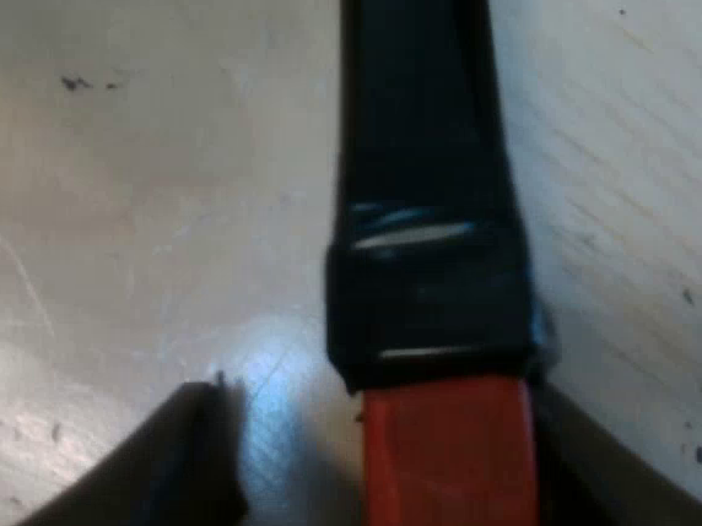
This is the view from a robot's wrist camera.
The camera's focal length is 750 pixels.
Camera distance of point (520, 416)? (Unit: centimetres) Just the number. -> 9.0
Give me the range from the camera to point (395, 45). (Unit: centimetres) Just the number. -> 10.7
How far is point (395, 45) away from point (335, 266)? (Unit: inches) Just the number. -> 1.4
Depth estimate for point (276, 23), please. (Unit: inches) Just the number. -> 5.5
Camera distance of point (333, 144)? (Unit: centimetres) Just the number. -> 13.5
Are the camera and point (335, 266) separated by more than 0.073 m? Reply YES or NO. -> YES
